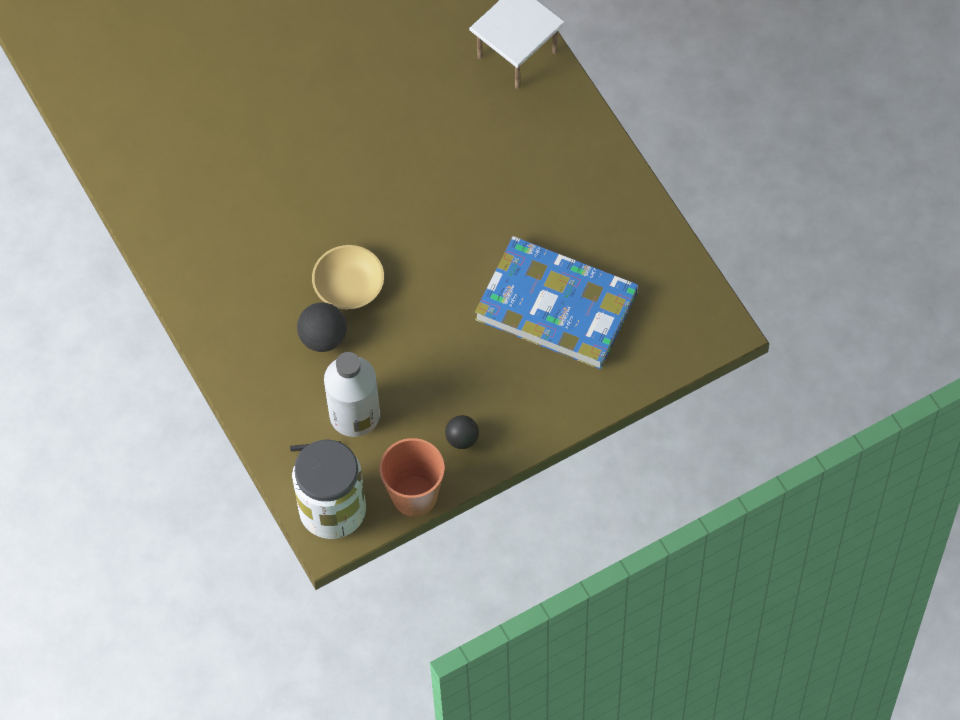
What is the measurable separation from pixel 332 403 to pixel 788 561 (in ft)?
2.22

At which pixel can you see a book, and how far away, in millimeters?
[556,302], 3866 millimeters

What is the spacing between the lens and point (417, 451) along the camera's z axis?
147.04 inches

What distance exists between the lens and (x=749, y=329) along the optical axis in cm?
387.0

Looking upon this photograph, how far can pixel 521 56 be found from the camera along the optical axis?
396.5 cm

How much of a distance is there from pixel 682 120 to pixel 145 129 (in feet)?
3.96

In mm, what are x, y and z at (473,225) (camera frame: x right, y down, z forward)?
(-9, -176, 3943)

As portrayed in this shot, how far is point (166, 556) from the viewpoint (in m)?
4.62

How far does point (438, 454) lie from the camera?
3706mm

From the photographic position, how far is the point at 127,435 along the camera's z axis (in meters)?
4.71

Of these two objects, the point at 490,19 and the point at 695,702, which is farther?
the point at 490,19

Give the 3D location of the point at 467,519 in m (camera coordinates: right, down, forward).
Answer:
(-0.019, 0.245, 4.638)

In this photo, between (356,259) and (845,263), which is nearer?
(356,259)

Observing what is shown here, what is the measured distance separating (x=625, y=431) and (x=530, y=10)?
0.92 m

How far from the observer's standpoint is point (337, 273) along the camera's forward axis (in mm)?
3911

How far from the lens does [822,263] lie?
4.82 meters

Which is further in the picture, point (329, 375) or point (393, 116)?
point (393, 116)

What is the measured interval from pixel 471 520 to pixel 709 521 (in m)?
1.52

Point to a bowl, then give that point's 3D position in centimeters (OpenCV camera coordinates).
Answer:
(348, 277), at (-17.0, -10.7, 390.9)
